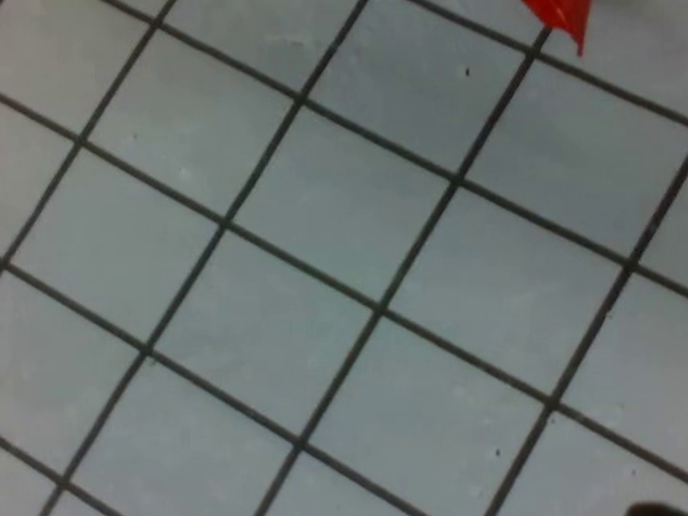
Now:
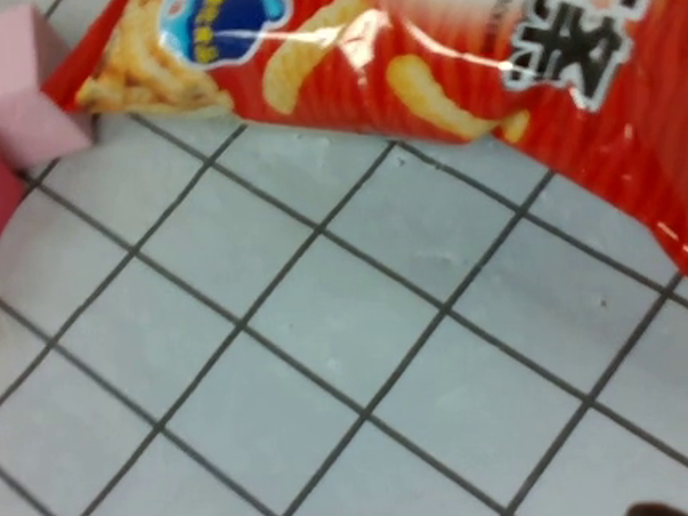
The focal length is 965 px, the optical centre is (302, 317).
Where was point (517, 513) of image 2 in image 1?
[391, 306]
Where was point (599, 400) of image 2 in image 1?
[468, 177]
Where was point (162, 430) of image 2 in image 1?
[6, 267]
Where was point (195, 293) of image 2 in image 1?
[25, 111]
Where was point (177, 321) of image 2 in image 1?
[10, 146]
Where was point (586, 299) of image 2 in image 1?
[450, 70]
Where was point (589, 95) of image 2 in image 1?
out of view
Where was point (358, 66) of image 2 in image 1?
out of view
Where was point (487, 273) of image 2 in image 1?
[343, 54]
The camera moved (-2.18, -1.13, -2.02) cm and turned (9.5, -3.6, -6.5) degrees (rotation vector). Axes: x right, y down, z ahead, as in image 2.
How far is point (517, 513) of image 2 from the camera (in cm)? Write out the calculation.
Match in image 1: (391, 306)
Lens distortion: small
Without the rotation = (391, 306) rotated by (-9.5, 3.6, 6.5) degrees = (446, 481)
Parallax in x = 446 − 517 = -71 px
Pixels from centre = 446 − 302 = 144 px
Depth = (focal length × move right − pixels from centre × move ahead) / parallax = (965 × (-2.18) − 144 × (-2.02)) / (-71) = (-2103.7 − (-290.88)) / (-71) = -1812.82 / (-71) = 25.5 cm
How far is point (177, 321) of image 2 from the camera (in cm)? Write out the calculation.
Match in image 1: (10, 146)
Lens distortion: small
Without the rotation = (10, 146) rotated by (-9.5, 3.6, 6.5) degrees = (91, 282)
Parallax in x = 91 − 177 = -86 px
Pixels from centre = 91 − 302 = -211 px
Depth = (focal length × move right − pixels from centre × move ahead) / parallax = (965 × (-2.18) − (-211) × (-2.02)) / (-86) = (-2103.7 − 426.22) / (-86) = -2529.92 / (-86) = 29.4 cm
